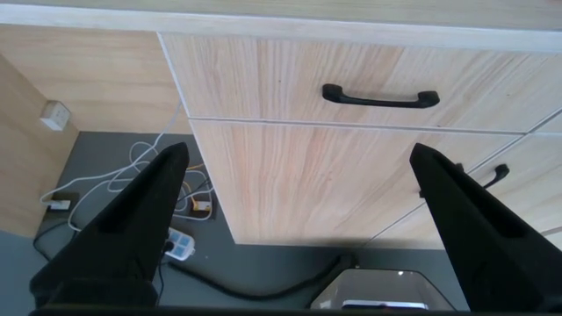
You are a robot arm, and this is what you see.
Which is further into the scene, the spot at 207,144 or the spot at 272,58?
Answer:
The spot at 207,144 sits farther back.
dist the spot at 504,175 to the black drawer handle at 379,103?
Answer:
30.5 cm or so.
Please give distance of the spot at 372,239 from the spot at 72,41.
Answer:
It's about 99.4 cm.
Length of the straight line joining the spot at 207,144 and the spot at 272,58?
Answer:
Around 18.0 cm, point to point.
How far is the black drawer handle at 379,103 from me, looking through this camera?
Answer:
About 30.4 cm.
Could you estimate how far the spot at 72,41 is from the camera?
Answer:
Close to 76.4 cm.
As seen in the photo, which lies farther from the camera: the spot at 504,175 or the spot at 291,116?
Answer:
That's the spot at 504,175.
